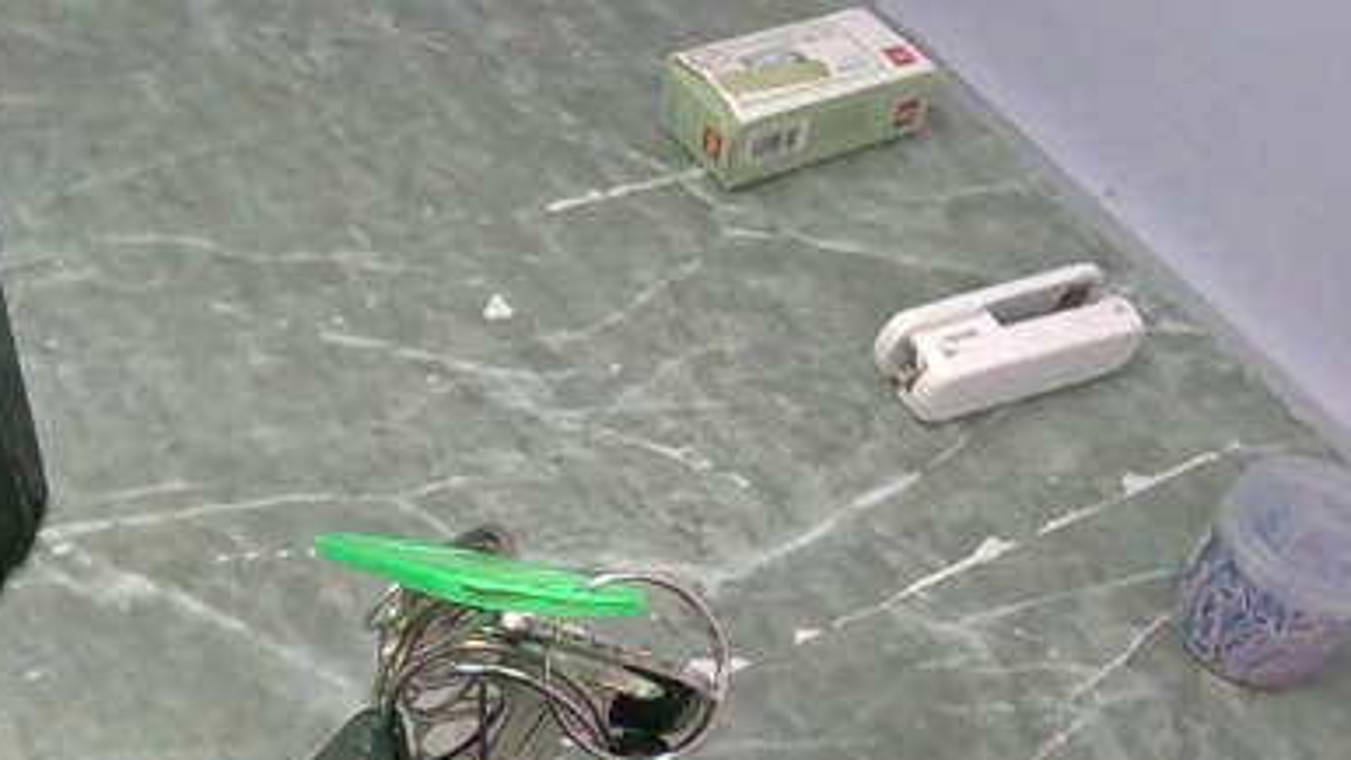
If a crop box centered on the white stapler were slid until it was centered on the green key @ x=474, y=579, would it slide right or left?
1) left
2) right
1)
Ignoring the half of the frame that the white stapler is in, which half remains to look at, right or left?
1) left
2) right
1)
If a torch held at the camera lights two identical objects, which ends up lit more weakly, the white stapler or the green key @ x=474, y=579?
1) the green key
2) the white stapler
2)
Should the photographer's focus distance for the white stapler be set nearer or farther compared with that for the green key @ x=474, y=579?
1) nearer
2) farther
2)
